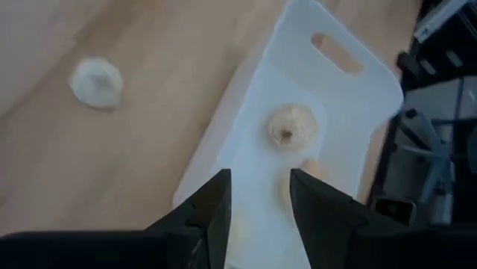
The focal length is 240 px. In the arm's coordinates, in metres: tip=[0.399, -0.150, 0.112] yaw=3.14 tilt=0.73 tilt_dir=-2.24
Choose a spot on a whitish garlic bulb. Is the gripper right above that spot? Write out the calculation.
Whitish garlic bulb: at (292, 124)
Where the gripper would land: (192, 183)
Error right in the image ~ 0.074 m
Error up in the image ~ 0.049 m
Image right, in the arm's axes = (cos(yaw), sin(yaw)) = (cos(3.14), sin(3.14)) = (-1.000, 0.002)
Image up, in the arm's axes = (-sin(yaw), cos(yaw)) = (-0.002, -1.000)
Move = error right * image right + error up * image up = 0.074 * (-1.000, 0.002) + 0.049 * (-0.002, -1.000) = (-0.074, -0.049) m
Goal = tip + move = (0.399, -0.150) + (-0.074, -0.049) = (0.325, -0.199) m
Length of the move = sqrt((-0.074)**2 + (-0.049)**2) = 0.089 m
Lined up (within 0.02 m)? 0.089 >= 0.02, so no
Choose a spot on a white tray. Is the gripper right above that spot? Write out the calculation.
White tray: at (287, 74)
Where the gripper would land: (192, 183)
Error right in the image ~ 0.096 m
Error up in the image ~ 0.113 m
Image right, in the arm's axes = (cos(yaw), sin(yaw)) = (cos(3.14), sin(3.14)) = (-1.000, 0.002)
Image up, in the arm's axes = (-sin(yaw), cos(yaw)) = (-0.002, -1.000)
Move = error right * image right + error up * image up = 0.096 * (-1.000, 0.002) + 0.113 * (-0.002, -1.000) = (-0.096, -0.113) m
Goal = tip + move = (0.399, -0.150) + (-0.096, -0.113) = (0.303, -0.263) m
Length of the move = sqrt((-0.096)**2 + (-0.113)**2) = 0.148 m
Lined up (within 0.02 m)? 0.148 >= 0.02, so no
